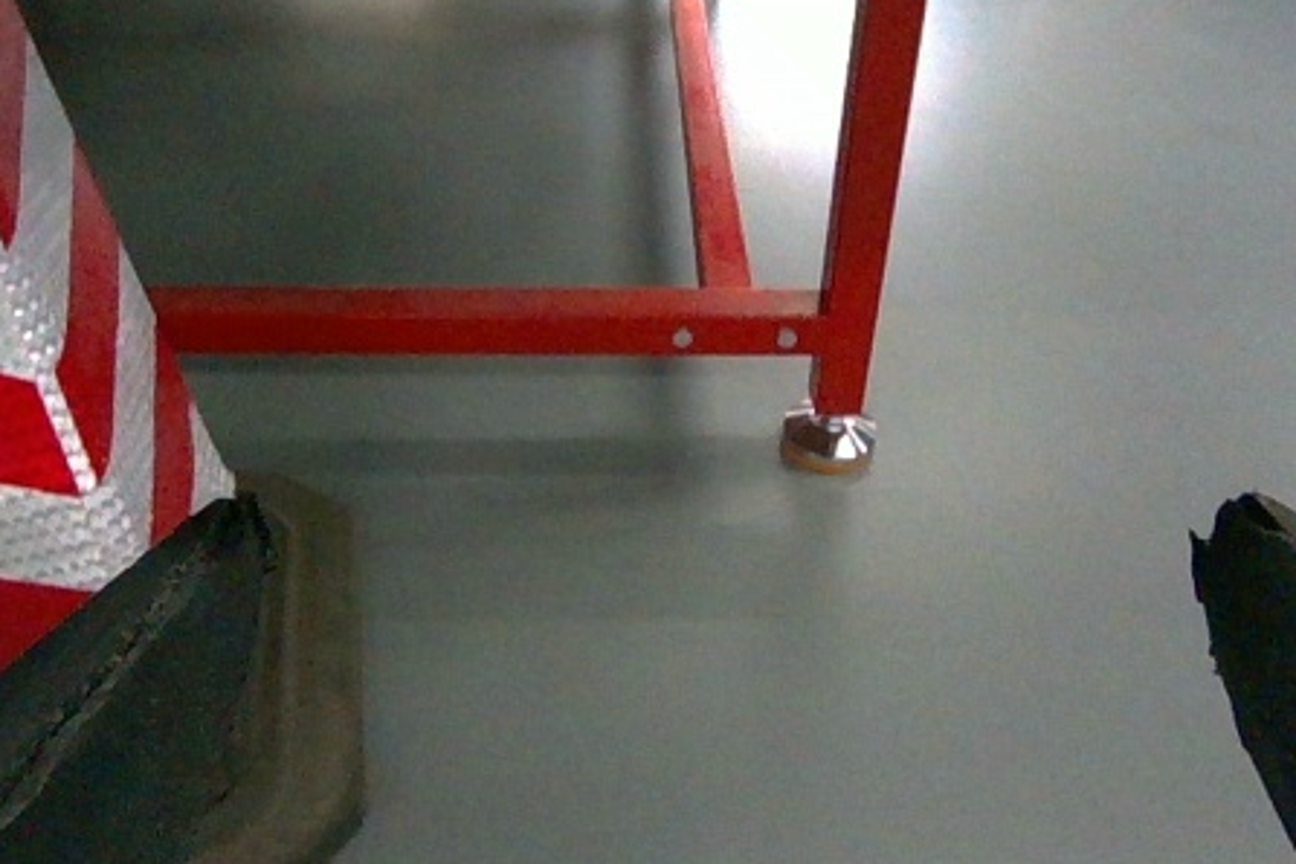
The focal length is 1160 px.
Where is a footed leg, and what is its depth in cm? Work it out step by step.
Location: (833, 436)
Edges: (780, 435), (874, 449)
Apparent span = √((874 - 780)² + (449 - 435)²) = 95 px
Real span ≈ 7.7 cm
Depth = focal length × real span / apparent span = 1160 × 7.7 / 95 = 94.0 cm
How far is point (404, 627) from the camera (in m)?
0.81
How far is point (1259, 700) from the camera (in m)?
0.09
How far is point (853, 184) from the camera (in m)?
0.82
